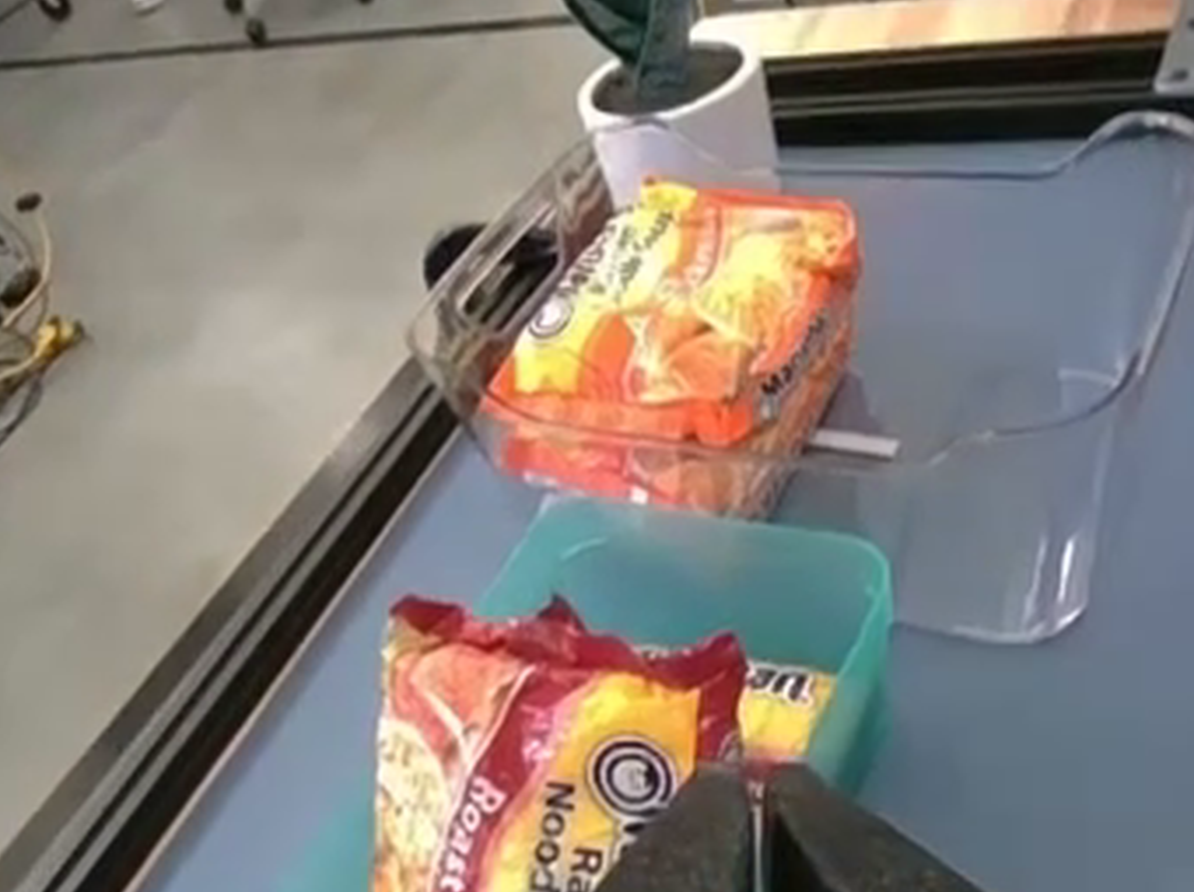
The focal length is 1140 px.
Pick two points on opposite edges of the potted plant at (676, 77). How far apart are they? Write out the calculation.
Real size ≈ 9.5 cm
Edge pixels: (580, 94), (759, 64)
Size in pixels = √((759 - 580)² + (94 - 64)²) = 181 px
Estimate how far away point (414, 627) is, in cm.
32.0
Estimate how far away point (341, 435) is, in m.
2.07
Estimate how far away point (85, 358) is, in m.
2.53
